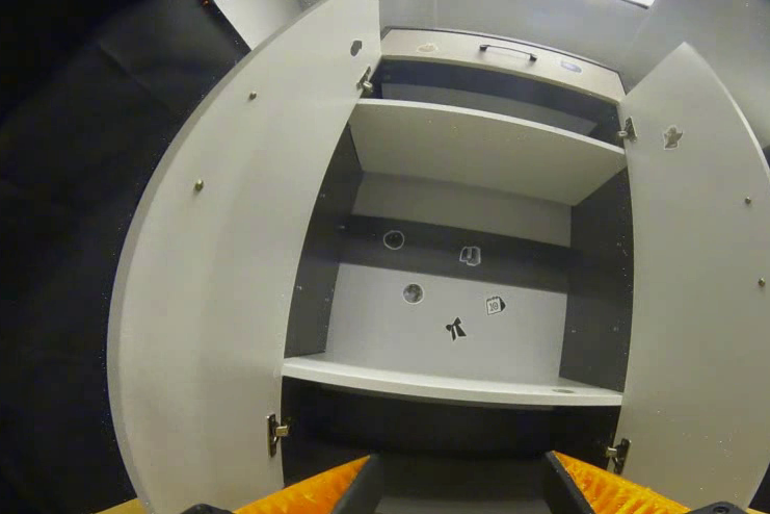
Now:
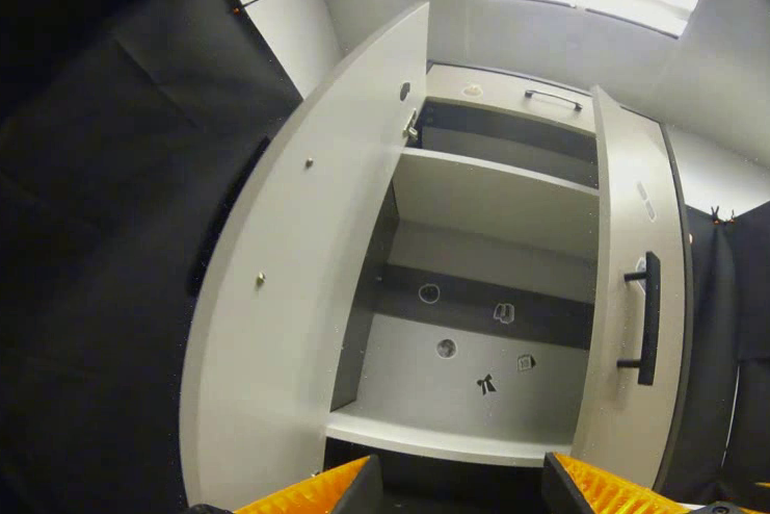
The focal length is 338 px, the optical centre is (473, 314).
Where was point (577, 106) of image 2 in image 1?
[532, 57]
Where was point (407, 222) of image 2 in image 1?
[371, 173]
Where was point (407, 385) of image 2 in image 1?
[374, 330]
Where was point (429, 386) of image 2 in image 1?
[396, 330]
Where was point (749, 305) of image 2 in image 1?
hidden
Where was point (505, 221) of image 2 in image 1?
[466, 165]
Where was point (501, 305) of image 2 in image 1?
[466, 248]
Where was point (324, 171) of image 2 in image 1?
[271, 104]
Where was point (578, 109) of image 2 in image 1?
[533, 59]
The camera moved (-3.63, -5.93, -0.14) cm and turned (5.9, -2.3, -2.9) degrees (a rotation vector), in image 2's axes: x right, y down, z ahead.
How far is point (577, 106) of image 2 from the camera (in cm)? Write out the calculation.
In image 1: (532, 57)
Lens distortion: too large to triangulate
Depth ~ 51.2 cm
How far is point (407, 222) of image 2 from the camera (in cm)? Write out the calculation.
In image 1: (371, 173)
Lens distortion: too large to triangulate
Depth ~ 67.6 cm
